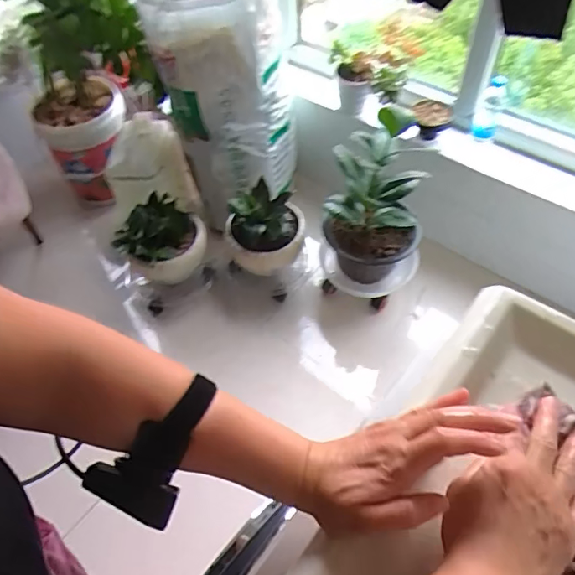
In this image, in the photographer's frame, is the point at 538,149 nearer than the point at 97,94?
Yes

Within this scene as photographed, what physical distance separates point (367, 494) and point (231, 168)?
4.086ft

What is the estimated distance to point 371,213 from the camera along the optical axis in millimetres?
1424

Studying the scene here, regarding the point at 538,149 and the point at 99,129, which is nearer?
the point at 538,149

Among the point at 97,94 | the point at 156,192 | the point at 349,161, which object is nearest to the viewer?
the point at 349,161

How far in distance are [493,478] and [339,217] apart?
3.639 ft

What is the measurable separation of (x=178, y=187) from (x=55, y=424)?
1.350m

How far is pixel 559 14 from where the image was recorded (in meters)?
1.099

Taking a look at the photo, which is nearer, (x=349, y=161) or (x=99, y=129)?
(x=349, y=161)

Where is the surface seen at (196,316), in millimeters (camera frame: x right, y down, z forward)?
(-280, 89, 1547)

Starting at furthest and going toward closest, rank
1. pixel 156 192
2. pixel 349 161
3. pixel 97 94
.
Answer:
1. pixel 97 94
2. pixel 156 192
3. pixel 349 161

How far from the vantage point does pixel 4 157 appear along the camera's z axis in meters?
1.448

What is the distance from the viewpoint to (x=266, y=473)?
1.238ft

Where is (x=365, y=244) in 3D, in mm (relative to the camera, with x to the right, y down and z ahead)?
(218, -120, 1399)

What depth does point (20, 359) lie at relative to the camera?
0.318 meters

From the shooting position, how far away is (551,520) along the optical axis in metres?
0.354

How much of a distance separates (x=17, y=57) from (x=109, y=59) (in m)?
0.369

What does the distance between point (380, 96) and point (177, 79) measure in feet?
1.882

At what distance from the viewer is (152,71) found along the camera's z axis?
4.539ft

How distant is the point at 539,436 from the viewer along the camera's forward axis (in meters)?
0.400

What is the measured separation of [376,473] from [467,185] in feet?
3.947

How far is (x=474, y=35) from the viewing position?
1282 millimetres

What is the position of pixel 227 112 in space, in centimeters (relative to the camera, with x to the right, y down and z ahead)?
(-15.7, -45.7, 131.5)
